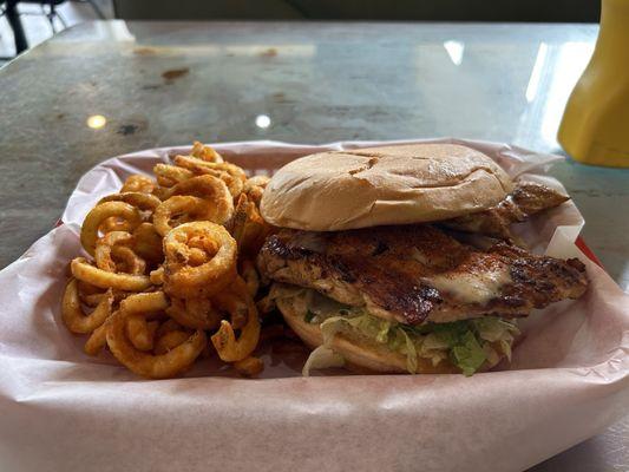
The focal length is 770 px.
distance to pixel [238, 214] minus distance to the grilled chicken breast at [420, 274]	0.052 metres.
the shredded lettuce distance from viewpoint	0.331 metres.
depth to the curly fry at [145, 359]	0.334 metres.
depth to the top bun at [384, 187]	0.338 metres.
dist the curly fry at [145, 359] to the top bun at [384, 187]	0.128 metres.
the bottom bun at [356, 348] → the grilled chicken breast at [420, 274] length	0.043 metres.
